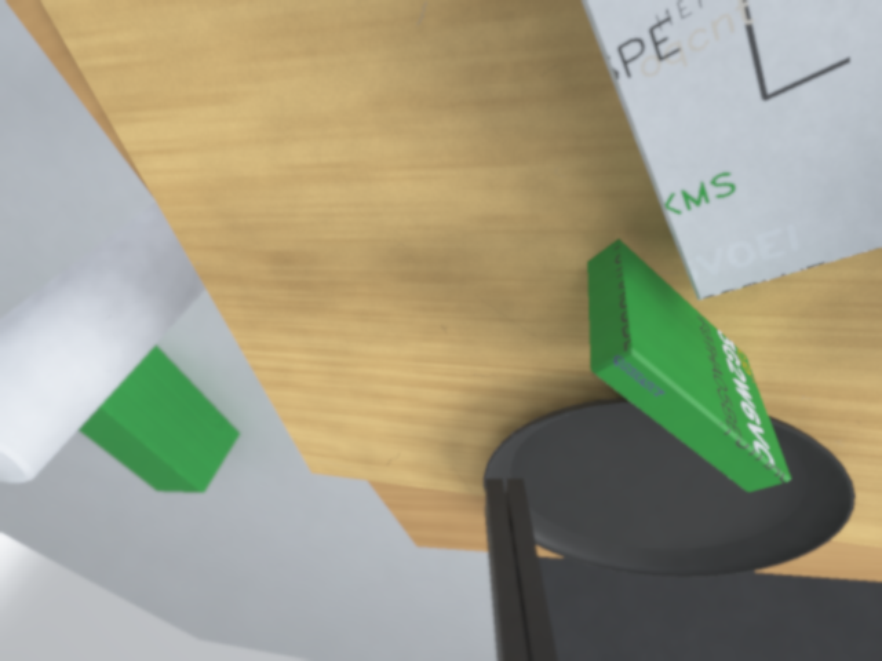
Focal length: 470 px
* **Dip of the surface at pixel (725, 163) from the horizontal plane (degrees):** 0
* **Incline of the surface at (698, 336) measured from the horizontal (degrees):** 90
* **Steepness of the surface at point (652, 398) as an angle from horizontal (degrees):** 0
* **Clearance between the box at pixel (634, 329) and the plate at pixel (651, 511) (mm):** 5
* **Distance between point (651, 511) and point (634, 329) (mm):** 152
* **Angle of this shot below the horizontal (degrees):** 45
